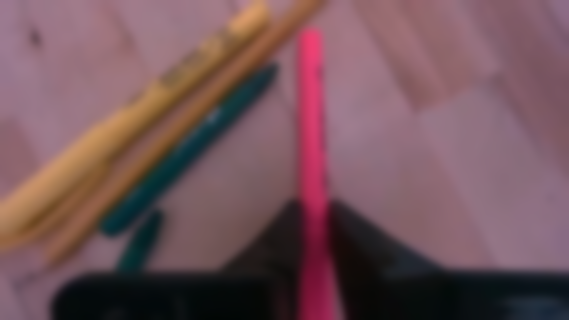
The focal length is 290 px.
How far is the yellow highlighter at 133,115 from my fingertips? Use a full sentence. The yellow highlighter at 133,115 lies roughly 7.2 cm from the fingertips.
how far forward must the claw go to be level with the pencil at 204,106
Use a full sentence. Depth-wise, along the approach, the pencil at 204,106 lies in front of the fingers by 0.8 cm.
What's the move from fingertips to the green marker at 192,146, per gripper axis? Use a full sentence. To bring the fingertips to the green marker at 192,146, the gripper must move 4.3 cm to the left, 2.6 cm up and 0.0 cm forward.
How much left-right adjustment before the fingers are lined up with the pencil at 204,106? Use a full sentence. The lateral offset of the pencil at 204,106 from the gripper fingertips is 3.9 cm to the left.
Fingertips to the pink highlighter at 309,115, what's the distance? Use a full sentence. The Euclidean distance from the gripper fingertips to the pink highlighter at 309,115 is 3.6 cm.
